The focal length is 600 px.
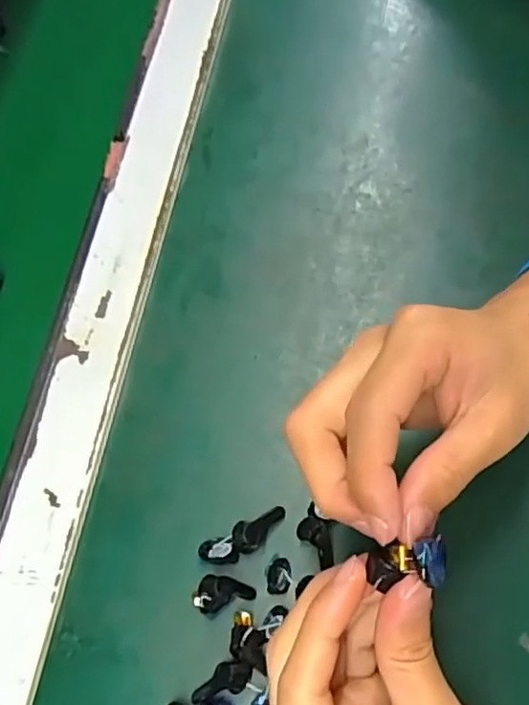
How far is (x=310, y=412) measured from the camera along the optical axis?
216 mm

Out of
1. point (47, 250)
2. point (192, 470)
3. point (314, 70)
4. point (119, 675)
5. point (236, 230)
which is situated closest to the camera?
point (119, 675)

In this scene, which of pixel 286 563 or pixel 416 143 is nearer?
pixel 286 563

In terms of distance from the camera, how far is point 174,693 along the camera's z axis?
11.32 inches

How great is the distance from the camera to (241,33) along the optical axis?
46.5cm

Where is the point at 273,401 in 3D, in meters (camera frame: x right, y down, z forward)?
(0.007, 0.029, 0.345)

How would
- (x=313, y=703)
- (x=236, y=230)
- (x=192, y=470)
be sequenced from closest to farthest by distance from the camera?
1. (x=313, y=703)
2. (x=192, y=470)
3. (x=236, y=230)

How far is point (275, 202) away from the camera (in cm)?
40.7

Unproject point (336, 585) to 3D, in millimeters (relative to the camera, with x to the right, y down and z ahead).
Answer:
(24, 79, 192)

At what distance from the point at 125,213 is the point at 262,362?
0.132 meters

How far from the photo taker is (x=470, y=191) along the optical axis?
15.47 inches

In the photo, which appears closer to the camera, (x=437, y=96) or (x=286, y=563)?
(x=286, y=563)

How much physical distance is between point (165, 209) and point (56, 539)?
8.14 inches

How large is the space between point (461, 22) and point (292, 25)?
0.399ft

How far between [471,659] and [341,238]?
25.7cm

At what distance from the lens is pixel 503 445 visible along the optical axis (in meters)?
0.221

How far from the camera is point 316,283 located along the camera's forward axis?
0.377m

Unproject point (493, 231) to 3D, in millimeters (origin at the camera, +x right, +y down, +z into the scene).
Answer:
(146, -76, 376)

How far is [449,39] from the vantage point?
446 millimetres

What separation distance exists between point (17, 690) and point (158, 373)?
173mm

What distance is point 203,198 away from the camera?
1.351 ft

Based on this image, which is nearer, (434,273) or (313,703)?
(313,703)
